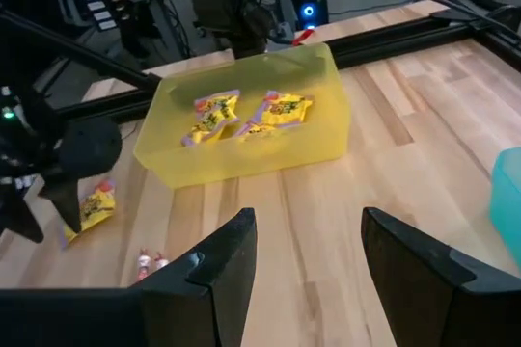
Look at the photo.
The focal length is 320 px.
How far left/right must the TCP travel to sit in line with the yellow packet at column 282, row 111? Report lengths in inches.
Left 0.7 inches.
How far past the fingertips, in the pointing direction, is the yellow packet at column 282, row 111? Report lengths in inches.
~13.9 inches.
